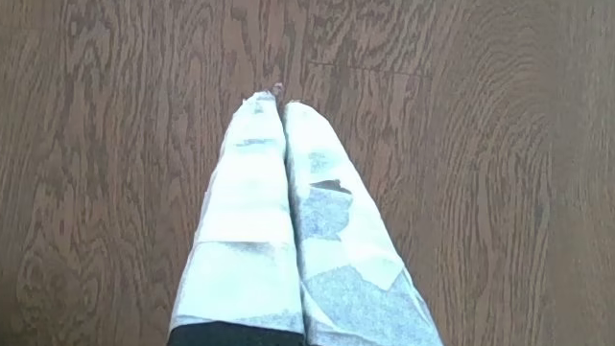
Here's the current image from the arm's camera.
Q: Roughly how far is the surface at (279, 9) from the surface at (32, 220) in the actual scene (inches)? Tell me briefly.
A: Around 13.9 inches, point to point.
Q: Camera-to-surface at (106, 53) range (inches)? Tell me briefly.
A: Somewhere near 25.6 inches.
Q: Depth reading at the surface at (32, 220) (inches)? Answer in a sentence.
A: It's roughly 24.6 inches from the lens.
